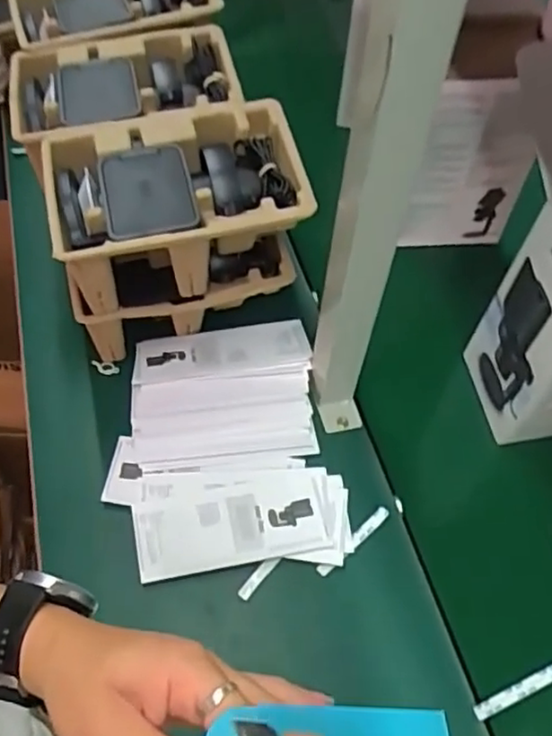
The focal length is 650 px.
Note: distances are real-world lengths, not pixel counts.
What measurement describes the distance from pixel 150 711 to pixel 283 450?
0.385m

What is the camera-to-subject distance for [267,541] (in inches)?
23.88

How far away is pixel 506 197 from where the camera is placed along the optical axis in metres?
0.795

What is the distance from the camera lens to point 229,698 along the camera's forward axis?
288 mm

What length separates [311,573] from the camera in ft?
1.991

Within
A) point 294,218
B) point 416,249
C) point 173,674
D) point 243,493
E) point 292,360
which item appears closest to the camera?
point 173,674

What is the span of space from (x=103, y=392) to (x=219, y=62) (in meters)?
0.378

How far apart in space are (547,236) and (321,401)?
0.864ft

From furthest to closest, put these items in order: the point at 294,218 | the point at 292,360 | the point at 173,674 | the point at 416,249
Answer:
the point at 416,249 > the point at 292,360 > the point at 294,218 > the point at 173,674

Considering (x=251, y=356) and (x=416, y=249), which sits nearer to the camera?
(x=251, y=356)

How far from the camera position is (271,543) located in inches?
23.88

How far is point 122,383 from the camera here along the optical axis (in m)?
0.725

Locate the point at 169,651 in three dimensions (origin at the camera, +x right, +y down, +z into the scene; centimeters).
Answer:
(-5.1, 13.4, 30.1)

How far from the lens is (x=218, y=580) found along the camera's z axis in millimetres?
599

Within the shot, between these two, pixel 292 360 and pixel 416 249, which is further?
pixel 416 249

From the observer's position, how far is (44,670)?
313 millimetres

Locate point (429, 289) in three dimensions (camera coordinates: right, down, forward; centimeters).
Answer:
(19.8, -10.2, 87.4)

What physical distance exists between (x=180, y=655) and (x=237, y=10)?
1195mm

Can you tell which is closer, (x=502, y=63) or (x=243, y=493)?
(x=243, y=493)

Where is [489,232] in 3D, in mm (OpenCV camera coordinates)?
(263, -169, 840)

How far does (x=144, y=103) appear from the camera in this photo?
0.638 metres

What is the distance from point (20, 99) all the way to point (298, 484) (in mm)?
470

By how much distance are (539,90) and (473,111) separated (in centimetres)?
6.2
